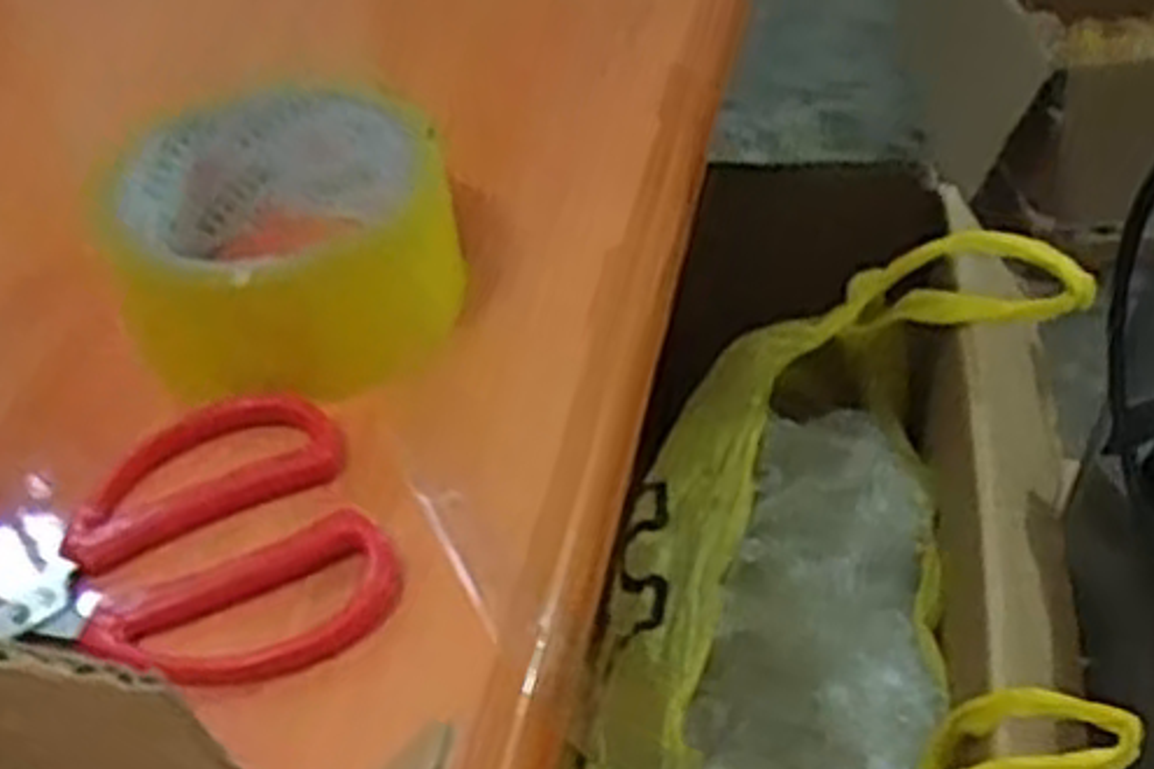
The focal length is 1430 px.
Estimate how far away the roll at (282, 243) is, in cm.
40.9
